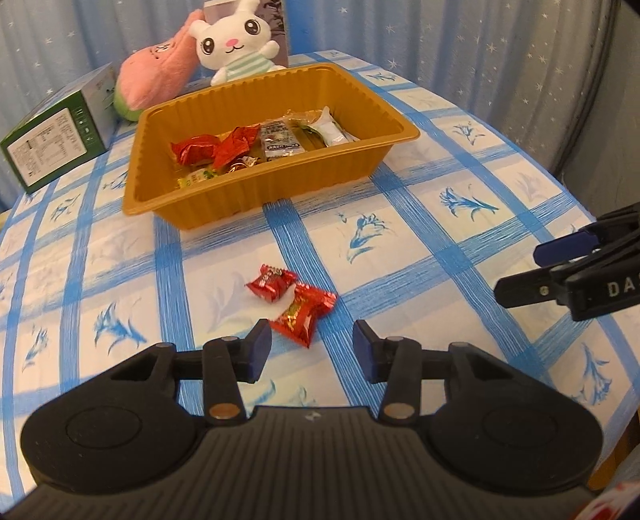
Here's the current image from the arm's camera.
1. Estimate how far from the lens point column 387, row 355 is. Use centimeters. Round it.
9
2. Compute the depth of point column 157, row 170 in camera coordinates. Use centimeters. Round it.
28
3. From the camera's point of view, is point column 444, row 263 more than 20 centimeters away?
yes
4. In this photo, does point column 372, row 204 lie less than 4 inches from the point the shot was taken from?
no
